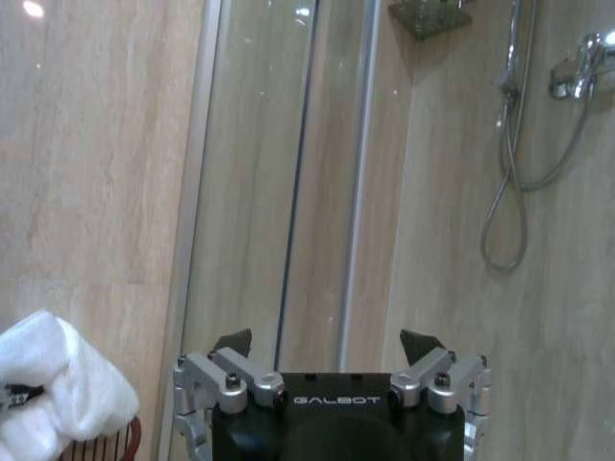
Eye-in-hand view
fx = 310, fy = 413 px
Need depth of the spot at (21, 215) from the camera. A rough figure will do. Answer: The camera is separated from the spot at (21, 215) by 552 mm.
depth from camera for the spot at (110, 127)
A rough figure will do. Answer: From the viewpoint of this photo, the spot at (110, 127) is 626 mm away.
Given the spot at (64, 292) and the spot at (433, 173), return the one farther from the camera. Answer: Between the spot at (433, 173) and the spot at (64, 292), the one that lies farther from the camera is the spot at (433, 173).
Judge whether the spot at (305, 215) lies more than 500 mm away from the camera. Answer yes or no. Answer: Yes.
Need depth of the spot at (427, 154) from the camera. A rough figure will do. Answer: The range from the camera to the spot at (427, 154) is 1218 mm.
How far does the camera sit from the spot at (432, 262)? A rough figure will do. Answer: The camera is separated from the spot at (432, 262) by 1149 mm.
